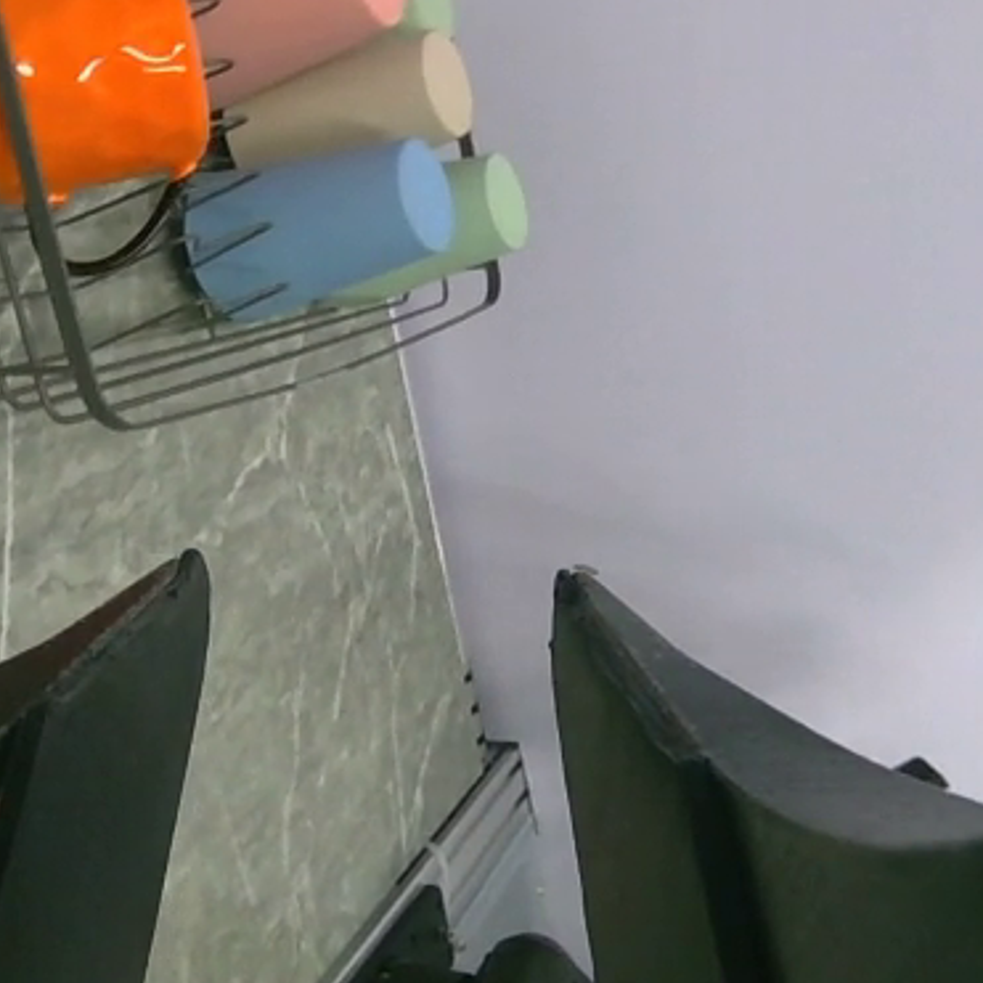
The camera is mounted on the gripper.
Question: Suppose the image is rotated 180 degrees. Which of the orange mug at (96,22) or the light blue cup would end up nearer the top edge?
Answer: The light blue cup

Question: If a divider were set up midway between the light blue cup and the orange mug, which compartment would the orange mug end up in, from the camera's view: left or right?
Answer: Left

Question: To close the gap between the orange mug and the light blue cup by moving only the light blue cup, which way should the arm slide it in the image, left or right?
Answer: Left

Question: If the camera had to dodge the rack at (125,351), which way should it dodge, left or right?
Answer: Right

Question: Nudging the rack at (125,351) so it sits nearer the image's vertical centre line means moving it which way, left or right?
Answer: Right

